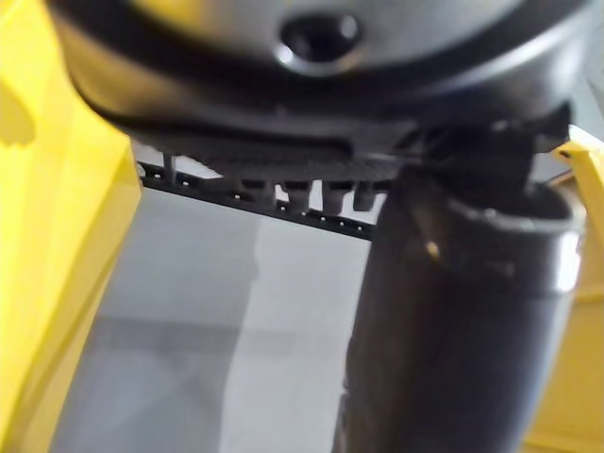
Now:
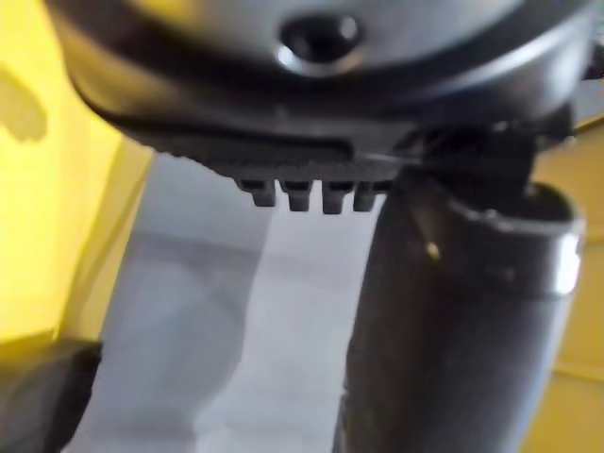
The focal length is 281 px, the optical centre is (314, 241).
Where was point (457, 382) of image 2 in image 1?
on the gripper
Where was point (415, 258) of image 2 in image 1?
on the gripper
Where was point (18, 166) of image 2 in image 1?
out of view
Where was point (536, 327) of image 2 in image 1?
on the gripper
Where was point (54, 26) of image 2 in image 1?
on the gripper
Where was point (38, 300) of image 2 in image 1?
out of view
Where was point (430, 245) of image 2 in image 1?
on the gripper
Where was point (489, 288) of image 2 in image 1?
on the gripper
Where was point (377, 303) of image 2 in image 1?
on the gripper
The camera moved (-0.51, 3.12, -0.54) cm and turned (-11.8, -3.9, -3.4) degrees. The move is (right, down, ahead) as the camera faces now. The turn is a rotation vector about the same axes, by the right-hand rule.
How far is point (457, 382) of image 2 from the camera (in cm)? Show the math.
Match in image 1: it moves with the camera, so can't triangulate
Depth by eye ≈ 4.8 cm
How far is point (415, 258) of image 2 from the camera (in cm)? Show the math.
Match in image 1: it moves with the camera, so can't triangulate
Depth by eye ≈ 4.8 cm
